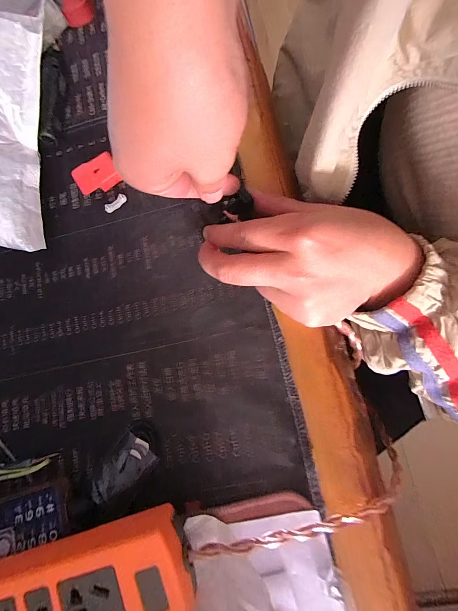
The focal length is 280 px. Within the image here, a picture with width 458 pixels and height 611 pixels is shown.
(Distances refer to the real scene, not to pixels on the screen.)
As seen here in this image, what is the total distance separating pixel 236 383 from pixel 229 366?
0.01 meters

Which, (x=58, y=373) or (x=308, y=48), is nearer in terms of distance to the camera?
(x=58, y=373)

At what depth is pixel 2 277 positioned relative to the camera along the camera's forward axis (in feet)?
0.81

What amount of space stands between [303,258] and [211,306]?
8.6 centimetres

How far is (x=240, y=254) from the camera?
0.624 feet

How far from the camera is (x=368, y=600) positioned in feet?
0.61

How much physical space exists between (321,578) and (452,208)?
0.870 feet

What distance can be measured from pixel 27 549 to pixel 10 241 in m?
0.22

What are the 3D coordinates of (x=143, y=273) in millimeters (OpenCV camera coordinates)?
(-73, -28, 233)

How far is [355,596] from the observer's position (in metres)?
0.18

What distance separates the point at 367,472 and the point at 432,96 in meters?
0.25

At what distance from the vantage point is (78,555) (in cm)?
15.7

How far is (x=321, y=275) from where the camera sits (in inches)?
6.87

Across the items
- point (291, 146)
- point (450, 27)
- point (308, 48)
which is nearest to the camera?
point (450, 27)

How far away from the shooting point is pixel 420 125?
20.8 cm

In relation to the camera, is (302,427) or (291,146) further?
(291,146)

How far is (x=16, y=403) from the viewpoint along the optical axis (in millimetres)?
226

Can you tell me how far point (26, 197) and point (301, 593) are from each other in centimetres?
34.6

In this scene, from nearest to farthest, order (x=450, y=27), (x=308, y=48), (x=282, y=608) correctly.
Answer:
(x=450, y=27), (x=282, y=608), (x=308, y=48)

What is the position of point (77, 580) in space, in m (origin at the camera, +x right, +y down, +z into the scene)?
(-0.085, 0.152, 0.154)

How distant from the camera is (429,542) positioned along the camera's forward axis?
2.908ft

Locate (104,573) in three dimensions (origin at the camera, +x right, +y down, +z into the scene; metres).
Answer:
(-0.069, 0.147, 0.153)

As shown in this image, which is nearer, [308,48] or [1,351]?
[1,351]
